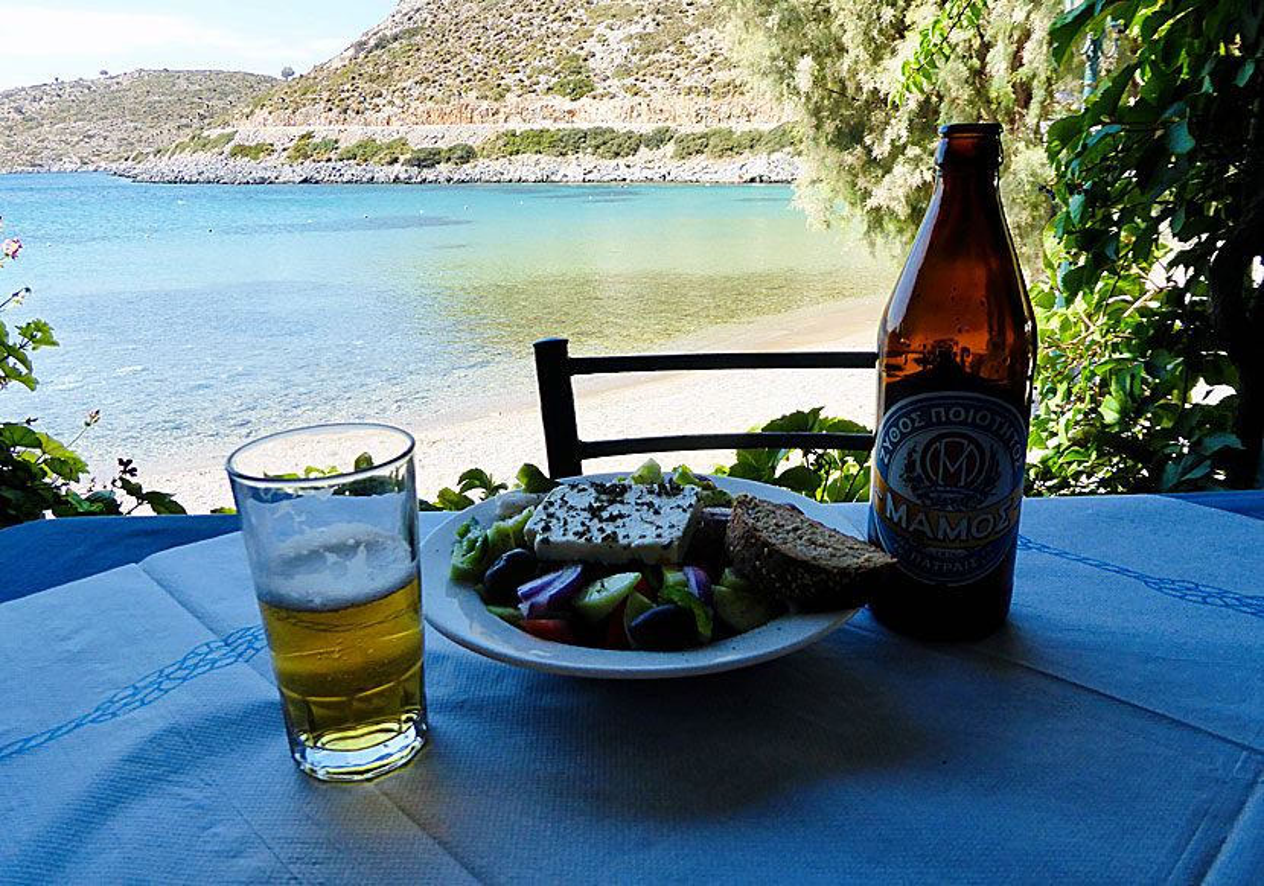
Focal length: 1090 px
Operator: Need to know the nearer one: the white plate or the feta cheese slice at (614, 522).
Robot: white plate
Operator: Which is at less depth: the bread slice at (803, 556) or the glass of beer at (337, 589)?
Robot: glass of beer
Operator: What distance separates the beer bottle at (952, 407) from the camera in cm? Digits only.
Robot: 50.2
